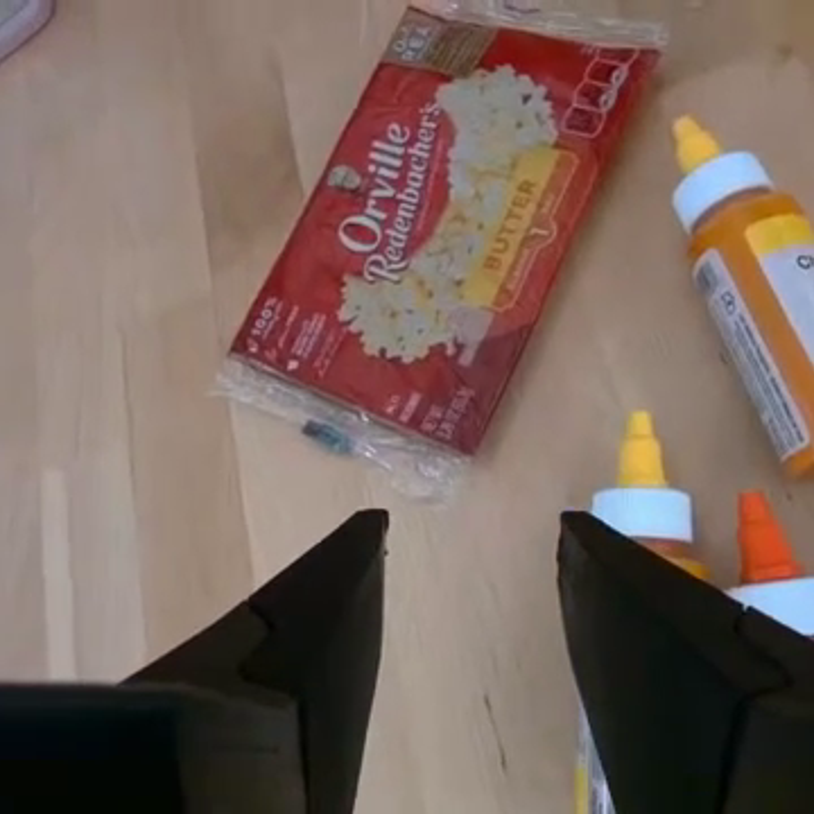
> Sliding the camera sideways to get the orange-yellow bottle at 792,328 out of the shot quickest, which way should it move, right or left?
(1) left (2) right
1
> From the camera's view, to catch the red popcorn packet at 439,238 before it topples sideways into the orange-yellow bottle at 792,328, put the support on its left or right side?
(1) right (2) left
1
